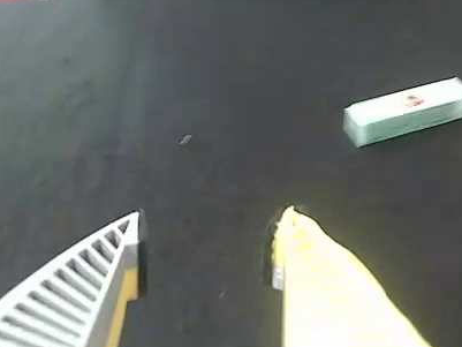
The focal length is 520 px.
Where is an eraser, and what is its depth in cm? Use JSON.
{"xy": [395, 114], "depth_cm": 26.1}
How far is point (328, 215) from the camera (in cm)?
23.9
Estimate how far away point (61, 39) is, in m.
0.369
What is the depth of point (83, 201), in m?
0.263
